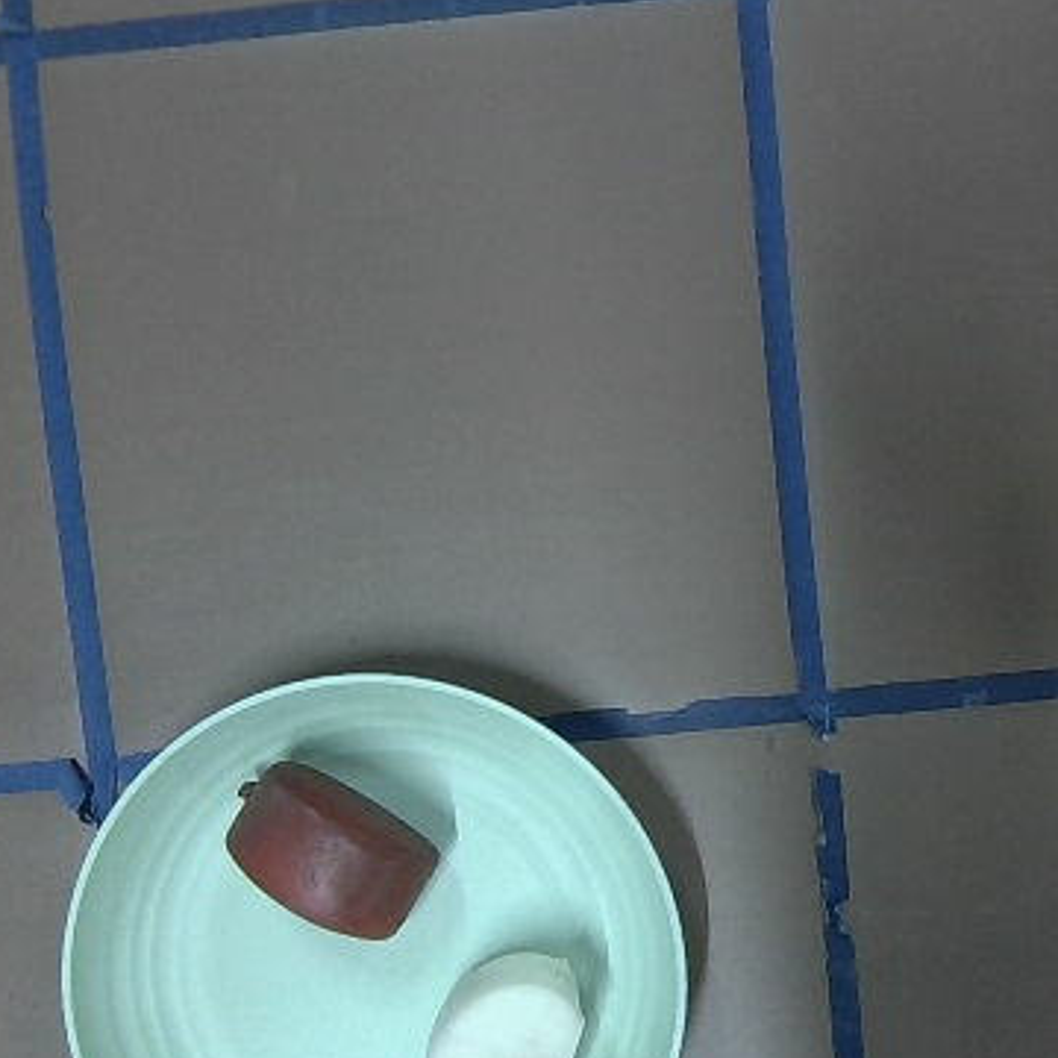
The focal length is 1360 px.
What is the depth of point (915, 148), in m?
0.445
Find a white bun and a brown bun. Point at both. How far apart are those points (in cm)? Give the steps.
White bun: at (504, 1053), depth ≈ 42.0 cm
Brown bun: at (327, 850), depth ≈ 41.5 cm
Offset across the image ≈ 8.2 cm
Depth offset = 42.0 - 41.5 = 0.5 cm
Straight-line distance = sqrt(offset across the image^2 + depth offset^2) = sqrt(8.2^2 + 0.5^2) = 8.2 cm
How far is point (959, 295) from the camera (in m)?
0.448
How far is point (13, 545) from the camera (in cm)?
45.5
